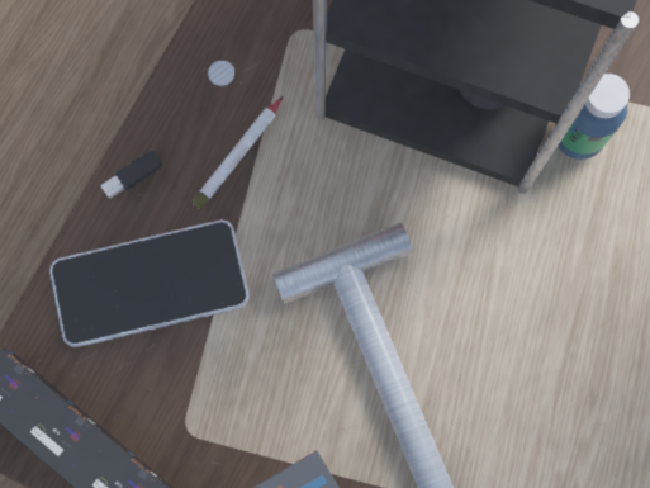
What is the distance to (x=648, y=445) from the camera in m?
0.91

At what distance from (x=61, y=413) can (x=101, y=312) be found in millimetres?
91

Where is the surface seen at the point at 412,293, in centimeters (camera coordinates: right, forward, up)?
(7.0, 93.9, -4.0)

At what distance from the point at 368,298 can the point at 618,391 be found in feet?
0.68

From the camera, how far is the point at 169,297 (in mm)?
930

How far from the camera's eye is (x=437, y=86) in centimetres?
95.9

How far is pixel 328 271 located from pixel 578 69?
250 mm

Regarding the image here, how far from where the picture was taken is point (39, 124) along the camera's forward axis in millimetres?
1667

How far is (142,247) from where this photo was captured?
3.079 feet

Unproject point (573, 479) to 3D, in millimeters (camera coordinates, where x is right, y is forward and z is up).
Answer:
(191, 908, -181)

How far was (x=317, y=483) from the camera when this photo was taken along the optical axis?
2.467ft

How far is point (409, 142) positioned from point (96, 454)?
1.149 ft

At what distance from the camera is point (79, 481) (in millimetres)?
869

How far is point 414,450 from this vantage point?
888 millimetres

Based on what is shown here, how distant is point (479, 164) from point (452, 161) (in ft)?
0.08

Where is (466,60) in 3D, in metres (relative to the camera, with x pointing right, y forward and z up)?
(0.095, 0.793, 0.124)

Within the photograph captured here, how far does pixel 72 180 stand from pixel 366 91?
0.80 metres

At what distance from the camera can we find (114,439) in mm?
900
